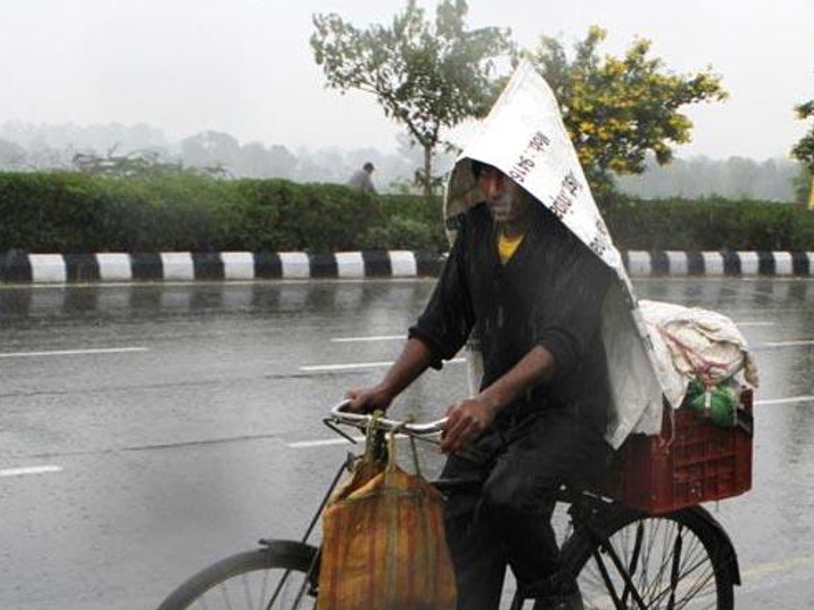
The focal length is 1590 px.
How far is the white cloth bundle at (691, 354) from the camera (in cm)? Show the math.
Opposite edges: (645, 299), (677, 408)
Real size ≈ 29.6 cm
Size in the image = sqrt((677 - 645)^2 + (408 - 299)^2) = 114 px
Depth = focal length * real size / size in the image = 1590 * 29.6 / 114 = 412.8 cm
